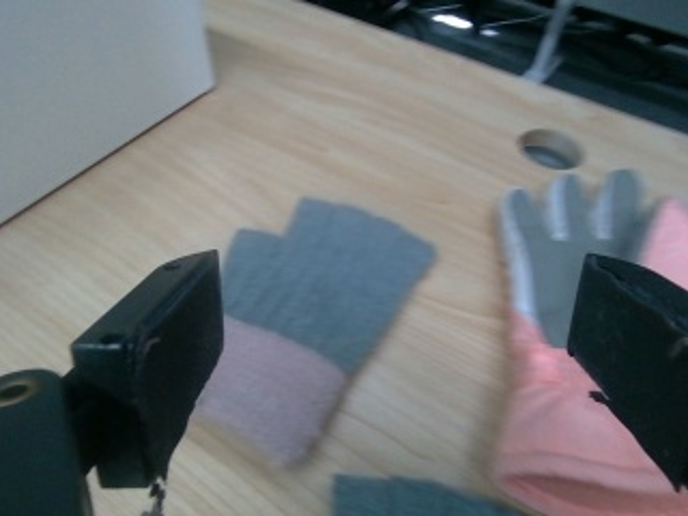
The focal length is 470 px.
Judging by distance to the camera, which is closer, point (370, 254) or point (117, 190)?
point (370, 254)

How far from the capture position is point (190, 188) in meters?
0.319

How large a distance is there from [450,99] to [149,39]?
0.781 feet

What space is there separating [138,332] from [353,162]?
0.291 metres

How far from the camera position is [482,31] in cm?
169.6

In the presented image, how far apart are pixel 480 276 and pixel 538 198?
0.086 metres

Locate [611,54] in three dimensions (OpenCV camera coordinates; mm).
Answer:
(958, -727, 1647)

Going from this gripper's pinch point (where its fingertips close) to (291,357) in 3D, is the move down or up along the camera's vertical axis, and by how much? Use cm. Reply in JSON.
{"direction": "down", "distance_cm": 4.2}

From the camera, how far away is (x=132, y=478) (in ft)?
0.226

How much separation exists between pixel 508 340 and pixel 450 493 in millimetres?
91

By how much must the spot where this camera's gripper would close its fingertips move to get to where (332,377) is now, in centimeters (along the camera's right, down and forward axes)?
(-1.6, 5.1, 11.1)

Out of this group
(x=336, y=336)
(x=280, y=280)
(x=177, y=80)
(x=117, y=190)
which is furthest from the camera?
(x=177, y=80)

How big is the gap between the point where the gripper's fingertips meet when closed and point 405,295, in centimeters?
15.2

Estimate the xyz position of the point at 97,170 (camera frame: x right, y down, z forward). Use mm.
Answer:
(-171, -61, 326)

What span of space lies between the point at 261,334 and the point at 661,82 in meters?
1.828

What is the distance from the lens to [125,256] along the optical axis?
0.922 ft

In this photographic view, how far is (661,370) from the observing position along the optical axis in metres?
0.071

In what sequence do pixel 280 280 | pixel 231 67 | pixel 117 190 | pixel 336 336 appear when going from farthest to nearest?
pixel 231 67 → pixel 117 190 → pixel 280 280 → pixel 336 336

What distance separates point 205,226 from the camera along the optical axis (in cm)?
29.8

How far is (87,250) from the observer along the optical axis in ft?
0.928

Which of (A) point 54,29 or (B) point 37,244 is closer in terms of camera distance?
(A) point 54,29

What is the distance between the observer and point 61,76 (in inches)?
10.95

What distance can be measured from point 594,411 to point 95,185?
0.318 meters

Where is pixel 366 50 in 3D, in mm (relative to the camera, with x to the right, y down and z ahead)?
(22, -198, 444)

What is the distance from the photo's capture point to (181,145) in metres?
0.346

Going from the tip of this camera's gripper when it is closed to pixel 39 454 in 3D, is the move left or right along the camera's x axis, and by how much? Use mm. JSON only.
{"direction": "left", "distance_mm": 43}

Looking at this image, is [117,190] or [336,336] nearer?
[336,336]
